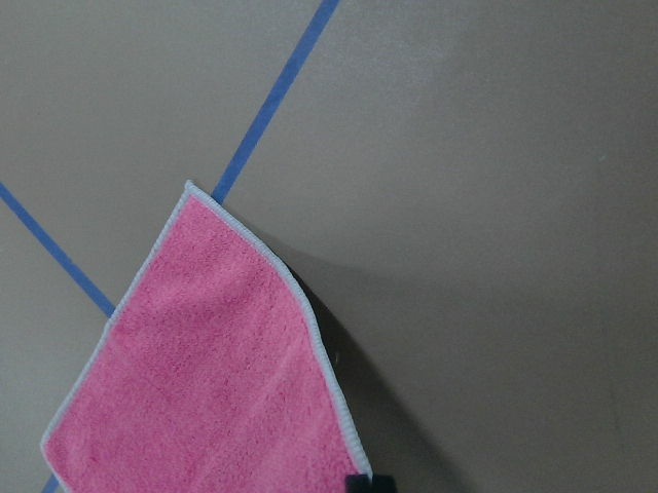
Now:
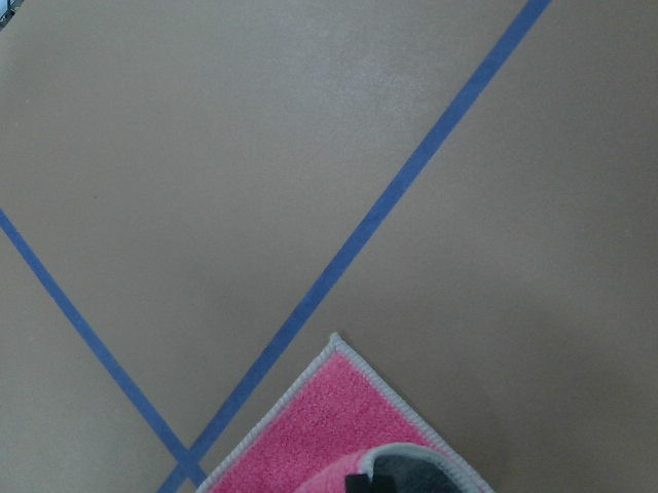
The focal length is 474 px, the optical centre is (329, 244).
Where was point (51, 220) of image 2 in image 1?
[2, 141]
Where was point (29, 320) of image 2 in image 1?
out of view
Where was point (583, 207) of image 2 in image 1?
[457, 64]
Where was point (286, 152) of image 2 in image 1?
[196, 46]
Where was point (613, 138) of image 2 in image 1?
out of view
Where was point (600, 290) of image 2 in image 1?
[472, 140]
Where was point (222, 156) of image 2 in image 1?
[141, 58]
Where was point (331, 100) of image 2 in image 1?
out of view
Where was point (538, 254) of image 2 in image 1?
[417, 114]
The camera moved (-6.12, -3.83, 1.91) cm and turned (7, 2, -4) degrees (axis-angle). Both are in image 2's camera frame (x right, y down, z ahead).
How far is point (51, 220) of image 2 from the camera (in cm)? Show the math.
Match in image 1: (2, 141)
Lens distortion: small
Corrected for the turn = (2, 141) rotated by (-7, -2, 4) degrees = (-9, 176)
Disparity in x = -9 - 51 = -60 px
Pixels from centre = -9 - 329 = -338 px
Depth = (focal length * move right - pixels from centre * move ahead) / disparity = (474 * (-6.12) - (-338) * 1.91) / (-60) = (-2900.88 - (-645.58)) / (-60) = -2255.3 / (-60) = 37.6 cm
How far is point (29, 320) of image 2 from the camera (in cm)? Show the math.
Match in image 1: out of view, so can't triangulate
Estimated depth ≈ 36.0 cm
